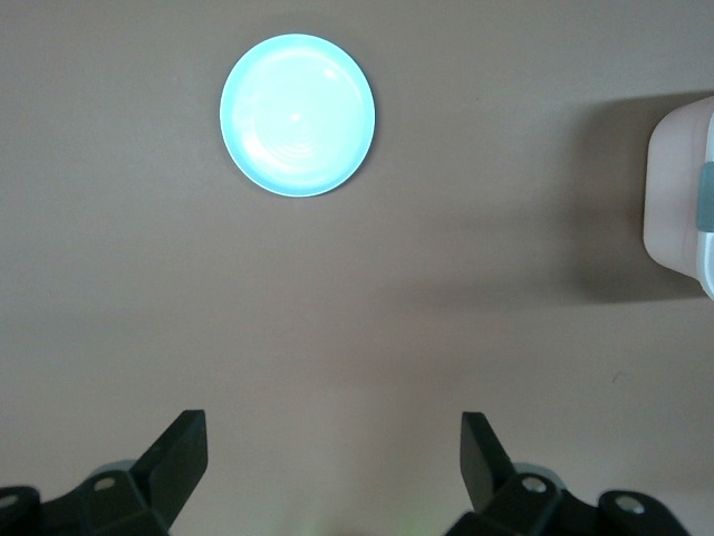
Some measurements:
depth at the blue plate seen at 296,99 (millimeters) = 522
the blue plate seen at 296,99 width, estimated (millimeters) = 185
